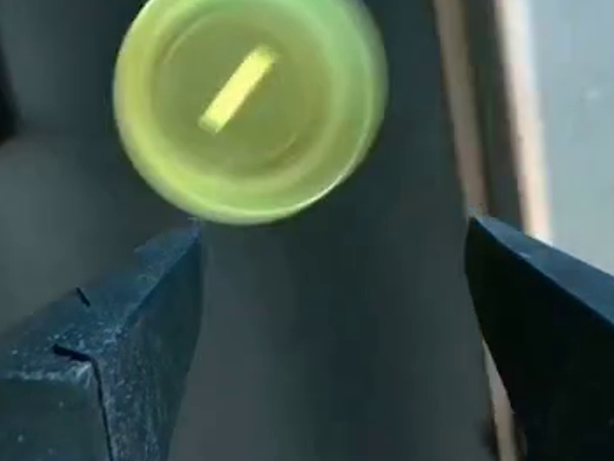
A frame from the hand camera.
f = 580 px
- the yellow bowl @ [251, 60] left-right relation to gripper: left
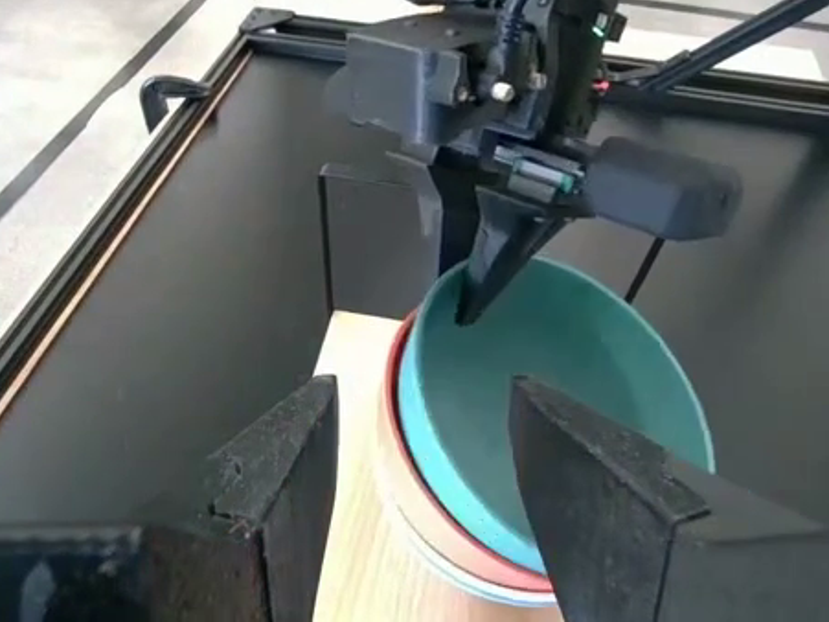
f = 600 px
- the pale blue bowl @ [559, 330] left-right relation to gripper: right
